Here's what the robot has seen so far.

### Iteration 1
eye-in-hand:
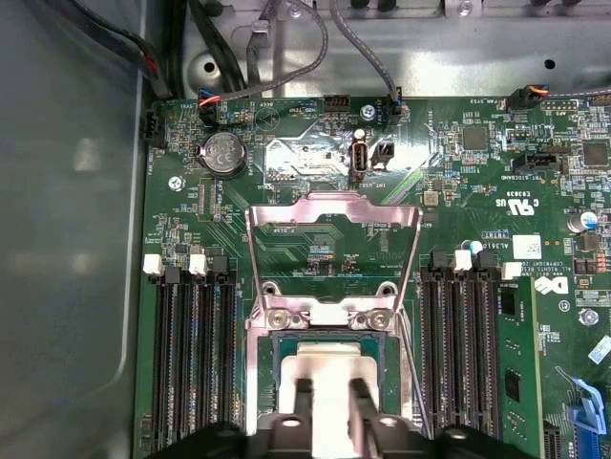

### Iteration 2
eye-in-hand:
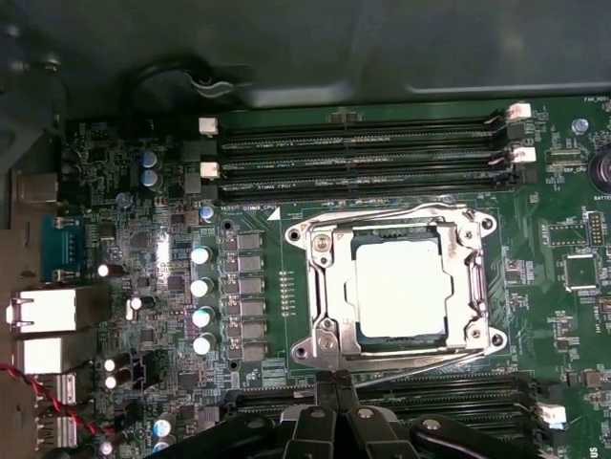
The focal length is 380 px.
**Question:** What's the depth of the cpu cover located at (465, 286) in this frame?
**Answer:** 17.6 cm

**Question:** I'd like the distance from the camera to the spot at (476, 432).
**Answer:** 10.1 cm

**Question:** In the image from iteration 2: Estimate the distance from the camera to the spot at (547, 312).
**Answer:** 18.2 cm

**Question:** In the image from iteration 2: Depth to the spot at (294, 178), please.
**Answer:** 18.3 cm

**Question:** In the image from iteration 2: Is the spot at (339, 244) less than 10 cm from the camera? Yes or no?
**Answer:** no

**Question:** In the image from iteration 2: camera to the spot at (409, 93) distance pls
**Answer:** 18.3 cm

